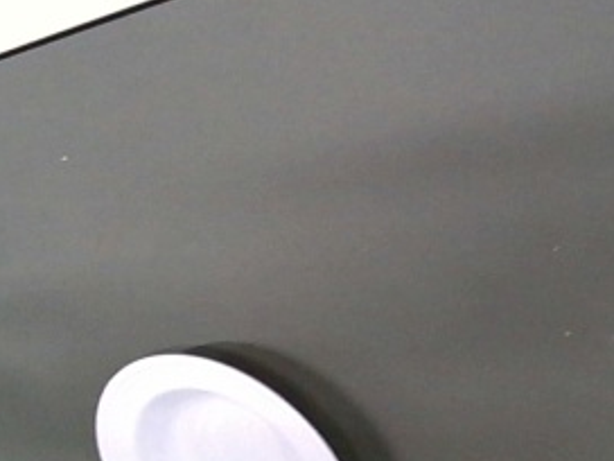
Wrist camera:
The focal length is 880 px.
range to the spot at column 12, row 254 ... 0.693 meters
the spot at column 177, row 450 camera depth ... 0.672 meters
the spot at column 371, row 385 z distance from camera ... 0.572 meters
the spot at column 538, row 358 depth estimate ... 0.499 meters
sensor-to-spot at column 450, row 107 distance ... 0.468 meters
